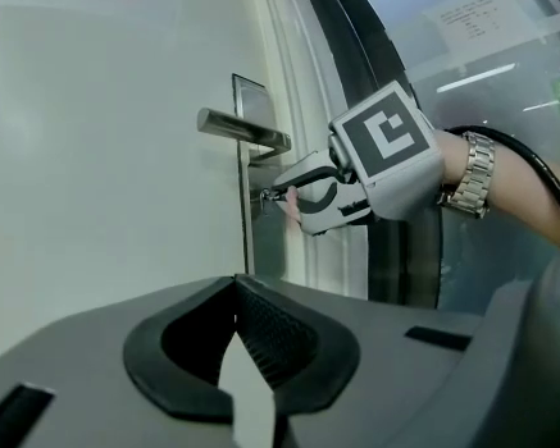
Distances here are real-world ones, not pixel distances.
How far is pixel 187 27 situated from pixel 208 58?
0.210 feet

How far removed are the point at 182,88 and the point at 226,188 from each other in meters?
0.143

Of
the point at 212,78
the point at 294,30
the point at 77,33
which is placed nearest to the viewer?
the point at 77,33

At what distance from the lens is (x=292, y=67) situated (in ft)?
0.981

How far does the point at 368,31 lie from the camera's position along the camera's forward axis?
48.4cm

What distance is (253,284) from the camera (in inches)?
3.95

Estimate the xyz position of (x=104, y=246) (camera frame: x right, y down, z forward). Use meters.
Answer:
(-0.158, 0.029, 0.135)

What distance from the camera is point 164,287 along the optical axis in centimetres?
18.1

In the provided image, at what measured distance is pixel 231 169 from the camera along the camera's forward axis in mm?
241

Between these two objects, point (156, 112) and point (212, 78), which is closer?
point (156, 112)

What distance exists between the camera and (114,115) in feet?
0.420

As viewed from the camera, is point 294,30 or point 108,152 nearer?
point 108,152

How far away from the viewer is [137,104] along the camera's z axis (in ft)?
0.473

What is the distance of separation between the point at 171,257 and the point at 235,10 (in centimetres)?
46.3

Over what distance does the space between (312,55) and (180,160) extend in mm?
376

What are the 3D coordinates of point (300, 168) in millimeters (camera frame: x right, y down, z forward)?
(25, -63, 219)

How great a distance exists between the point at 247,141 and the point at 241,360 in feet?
0.960

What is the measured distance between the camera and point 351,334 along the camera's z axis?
65 mm

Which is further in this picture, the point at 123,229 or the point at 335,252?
the point at 335,252

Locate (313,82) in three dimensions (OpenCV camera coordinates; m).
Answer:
(0.080, -0.273, 0.326)

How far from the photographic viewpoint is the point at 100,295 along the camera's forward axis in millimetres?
133

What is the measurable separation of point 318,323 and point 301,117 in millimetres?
323

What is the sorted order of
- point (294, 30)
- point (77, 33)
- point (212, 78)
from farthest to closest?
point (294, 30)
point (212, 78)
point (77, 33)
